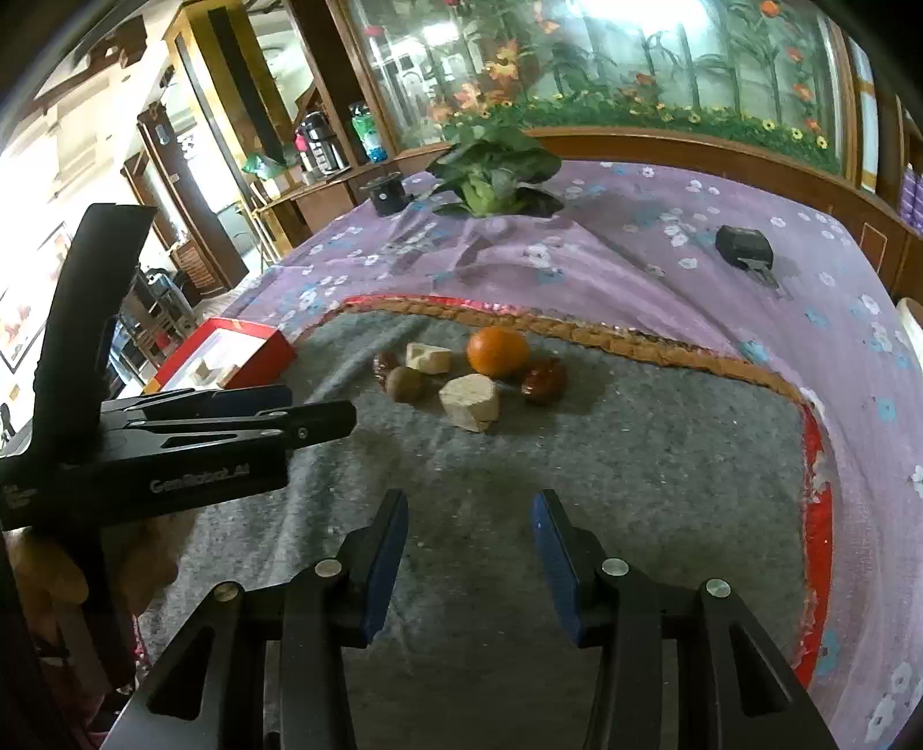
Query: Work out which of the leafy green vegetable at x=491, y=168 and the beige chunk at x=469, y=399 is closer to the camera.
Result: the beige chunk
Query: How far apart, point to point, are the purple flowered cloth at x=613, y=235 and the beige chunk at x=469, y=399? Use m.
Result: 0.250 m
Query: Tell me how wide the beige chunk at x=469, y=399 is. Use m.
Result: 0.029 m
